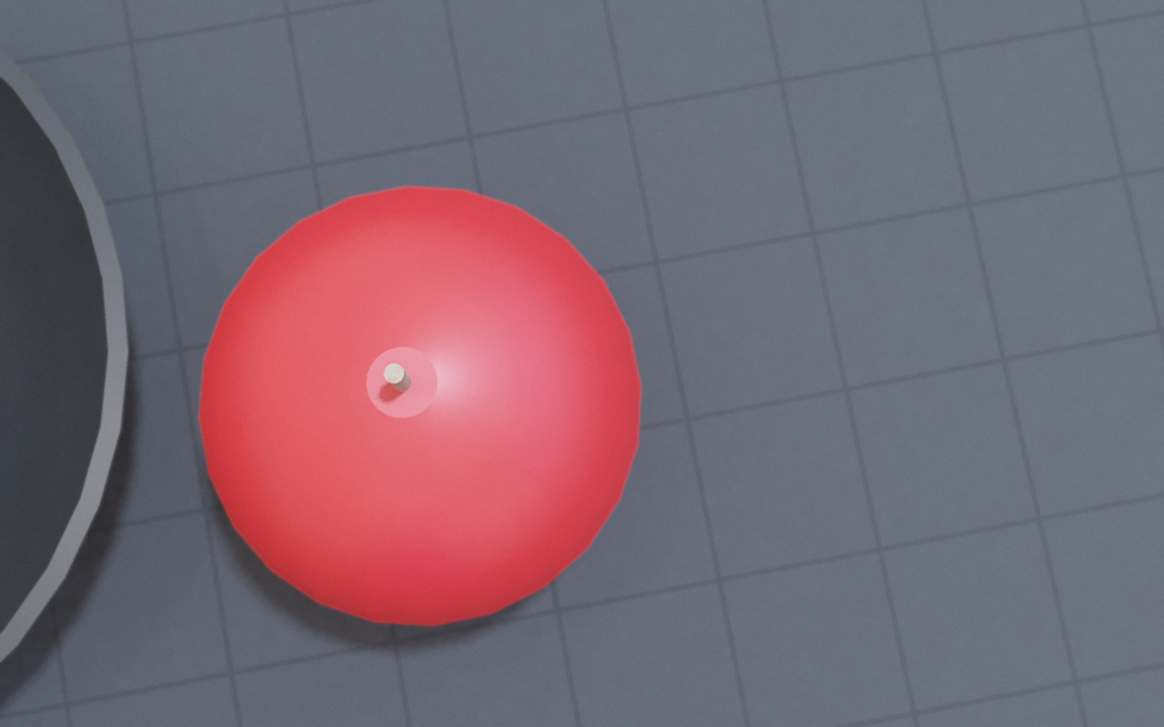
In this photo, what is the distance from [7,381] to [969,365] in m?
0.165

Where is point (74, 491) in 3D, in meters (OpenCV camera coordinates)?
(-0.078, 0.020, 0.246)

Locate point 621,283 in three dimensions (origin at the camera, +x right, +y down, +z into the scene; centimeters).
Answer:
(0.7, -1.4, 27.9)

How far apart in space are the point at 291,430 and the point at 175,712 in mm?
78

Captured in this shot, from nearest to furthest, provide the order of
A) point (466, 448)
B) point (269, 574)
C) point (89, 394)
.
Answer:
point (466, 448) → point (89, 394) → point (269, 574)

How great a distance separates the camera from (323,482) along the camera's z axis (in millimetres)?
217

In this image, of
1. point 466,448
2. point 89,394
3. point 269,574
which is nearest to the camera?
point 466,448

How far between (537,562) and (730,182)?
0.285ft

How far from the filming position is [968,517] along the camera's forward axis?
27.5 cm

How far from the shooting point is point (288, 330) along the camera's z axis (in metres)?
0.219

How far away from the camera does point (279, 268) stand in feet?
0.743

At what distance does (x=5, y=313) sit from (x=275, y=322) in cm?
7.5

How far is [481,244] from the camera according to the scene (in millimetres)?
224

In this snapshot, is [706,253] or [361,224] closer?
[361,224]

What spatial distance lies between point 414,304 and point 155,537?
0.084 metres

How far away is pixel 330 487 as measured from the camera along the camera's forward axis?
216 millimetres

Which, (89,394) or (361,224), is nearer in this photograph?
(361,224)

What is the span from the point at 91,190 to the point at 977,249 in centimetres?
14.9

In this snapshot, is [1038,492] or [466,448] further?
[1038,492]

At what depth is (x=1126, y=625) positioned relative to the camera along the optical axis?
0.273 metres

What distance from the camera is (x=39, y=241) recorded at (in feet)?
0.861

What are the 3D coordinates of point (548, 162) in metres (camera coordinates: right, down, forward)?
(-0.006, -0.036, 0.282)

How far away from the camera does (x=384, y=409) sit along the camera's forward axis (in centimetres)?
21.4
